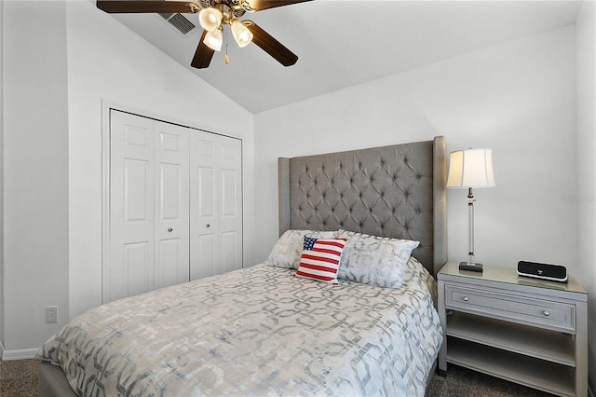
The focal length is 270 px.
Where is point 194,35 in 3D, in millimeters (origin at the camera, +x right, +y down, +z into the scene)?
(-916, -1433, 2424)

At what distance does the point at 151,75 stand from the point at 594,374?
3819 mm

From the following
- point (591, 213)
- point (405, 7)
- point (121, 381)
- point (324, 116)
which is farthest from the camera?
point (324, 116)

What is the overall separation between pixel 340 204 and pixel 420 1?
161 centimetres

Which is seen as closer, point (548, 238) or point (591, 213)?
point (591, 213)

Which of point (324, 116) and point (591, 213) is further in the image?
point (324, 116)

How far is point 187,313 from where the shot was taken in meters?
1.39

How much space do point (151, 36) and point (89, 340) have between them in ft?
8.27

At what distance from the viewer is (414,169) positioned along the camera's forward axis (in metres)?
2.22

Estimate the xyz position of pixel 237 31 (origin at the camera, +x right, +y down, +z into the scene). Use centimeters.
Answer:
(-33, -90, 148)

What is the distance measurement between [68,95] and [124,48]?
2.14 feet

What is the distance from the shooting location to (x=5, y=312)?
6.91 feet

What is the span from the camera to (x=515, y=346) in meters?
1.59

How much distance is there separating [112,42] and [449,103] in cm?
287

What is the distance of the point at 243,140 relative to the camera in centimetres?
335

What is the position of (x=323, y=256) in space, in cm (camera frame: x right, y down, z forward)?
(19, 42, 200)

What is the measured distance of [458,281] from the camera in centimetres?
174

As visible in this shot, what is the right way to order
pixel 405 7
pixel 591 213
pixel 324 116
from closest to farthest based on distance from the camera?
pixel 591 213, pixel 405 7, pixel 324 116

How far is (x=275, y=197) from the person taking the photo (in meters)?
3.24

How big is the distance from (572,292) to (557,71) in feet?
4.61

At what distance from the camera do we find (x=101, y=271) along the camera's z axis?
2270mm

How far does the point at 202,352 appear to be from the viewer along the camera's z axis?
3.37 ft

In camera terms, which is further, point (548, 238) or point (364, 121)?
point (364, 121)
